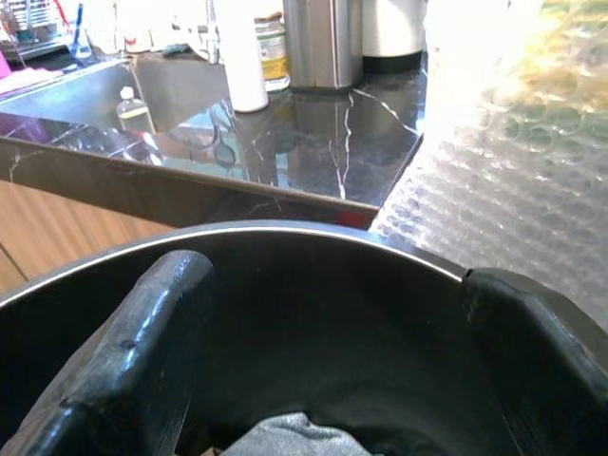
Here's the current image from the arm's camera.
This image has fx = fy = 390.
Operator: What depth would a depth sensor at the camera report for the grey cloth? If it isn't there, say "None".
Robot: 0.234 meters
